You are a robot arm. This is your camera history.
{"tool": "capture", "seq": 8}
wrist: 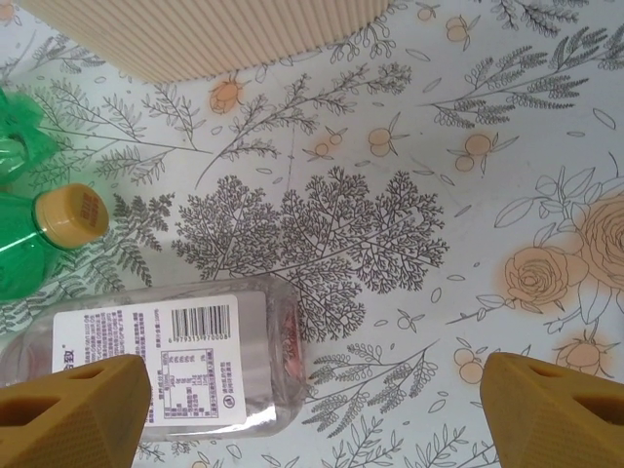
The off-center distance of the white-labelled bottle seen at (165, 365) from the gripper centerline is 6.3 cm left.
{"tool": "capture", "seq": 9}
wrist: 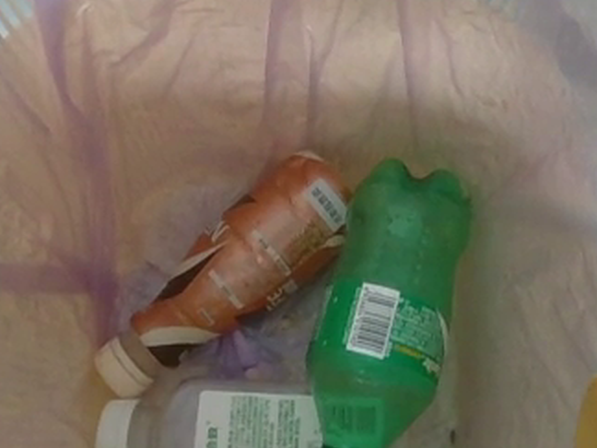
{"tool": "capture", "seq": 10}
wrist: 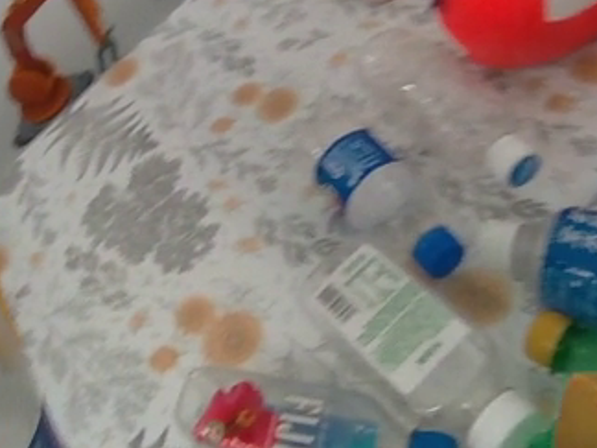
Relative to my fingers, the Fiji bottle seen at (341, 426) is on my right.
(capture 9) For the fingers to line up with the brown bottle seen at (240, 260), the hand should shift 1.6 cm left.
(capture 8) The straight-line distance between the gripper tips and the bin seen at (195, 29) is 16.6 cm.
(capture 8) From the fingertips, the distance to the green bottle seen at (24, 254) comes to 17.4 cm.
